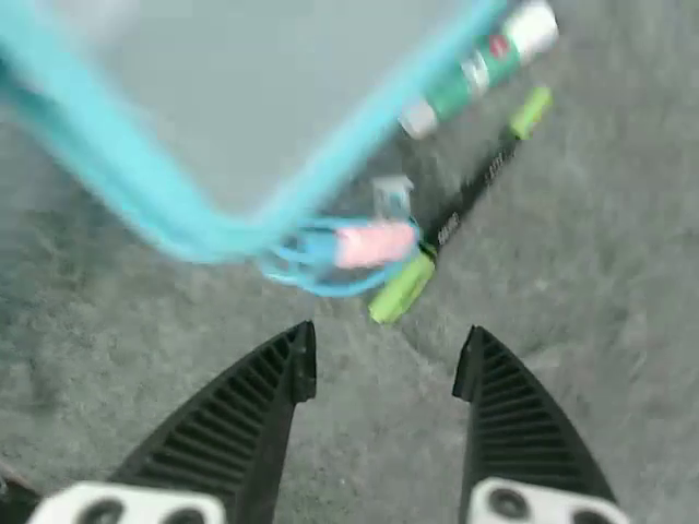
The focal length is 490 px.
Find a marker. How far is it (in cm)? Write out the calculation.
Position in the image: (399, 294)
Edges: (377, 321), (551, 95)
Size in pixels = sqrt((551 - 377)^2 + (321 - 95)^2) = 285 px
Actual size ≈ 14.5 cm
Distance = focal length * actual size / size in pixels = 490 * 14.5 / 285 = 24.9 cm
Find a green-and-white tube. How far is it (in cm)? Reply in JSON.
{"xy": [530, 30], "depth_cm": 23.7}
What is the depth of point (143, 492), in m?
0.073
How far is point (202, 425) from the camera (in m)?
0.092
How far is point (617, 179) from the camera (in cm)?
25.9
